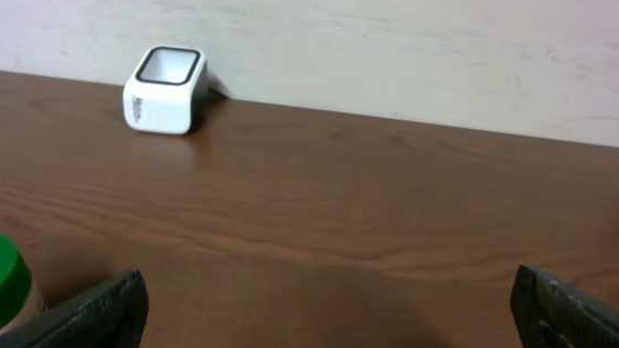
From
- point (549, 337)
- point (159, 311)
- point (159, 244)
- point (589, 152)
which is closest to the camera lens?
point (549, 337)

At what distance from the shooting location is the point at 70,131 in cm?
47.2

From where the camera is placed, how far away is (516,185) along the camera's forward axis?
462 mm

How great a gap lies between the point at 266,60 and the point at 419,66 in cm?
23.9

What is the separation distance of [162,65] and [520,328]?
1.679 feet

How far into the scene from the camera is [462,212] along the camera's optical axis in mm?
400

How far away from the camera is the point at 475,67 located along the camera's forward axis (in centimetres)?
53.8

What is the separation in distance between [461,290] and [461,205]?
0.13 meters

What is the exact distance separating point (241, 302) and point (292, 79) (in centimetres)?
39.0

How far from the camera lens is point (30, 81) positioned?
59.5 cm

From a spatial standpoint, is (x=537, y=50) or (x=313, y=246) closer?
(x=313, y=246)

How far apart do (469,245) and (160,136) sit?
0.40 metres

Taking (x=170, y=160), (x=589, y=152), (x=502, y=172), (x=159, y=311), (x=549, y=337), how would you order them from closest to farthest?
(x=549, y=337) < (x=159, y=311) < (x=170, y=160) < (x=502, y=172) < (x=589, y=152)

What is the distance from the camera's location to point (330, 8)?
514 mm

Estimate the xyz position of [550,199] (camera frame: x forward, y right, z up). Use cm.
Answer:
(43.9, 30.3, -3.2)

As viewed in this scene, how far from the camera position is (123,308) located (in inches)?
3.44

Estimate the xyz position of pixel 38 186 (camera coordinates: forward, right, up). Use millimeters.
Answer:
(376, -276, -12)

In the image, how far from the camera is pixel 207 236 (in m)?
0.34

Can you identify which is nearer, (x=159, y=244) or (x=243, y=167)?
(x=159, y=244)

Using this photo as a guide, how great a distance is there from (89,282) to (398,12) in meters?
0.49

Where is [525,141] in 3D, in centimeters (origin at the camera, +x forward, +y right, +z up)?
(58.1, 35.9, 5.4)

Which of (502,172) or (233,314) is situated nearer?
(233,314)

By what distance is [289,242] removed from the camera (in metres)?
0.34
